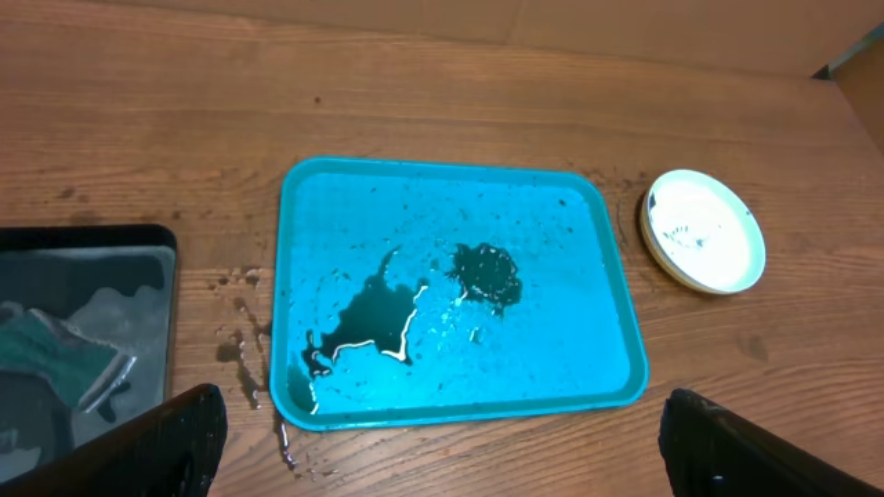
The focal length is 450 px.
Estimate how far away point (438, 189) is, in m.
0.563
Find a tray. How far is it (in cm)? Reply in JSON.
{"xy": [456, 315], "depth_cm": 49.9}
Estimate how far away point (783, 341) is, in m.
0.597
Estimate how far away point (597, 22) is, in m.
0.703
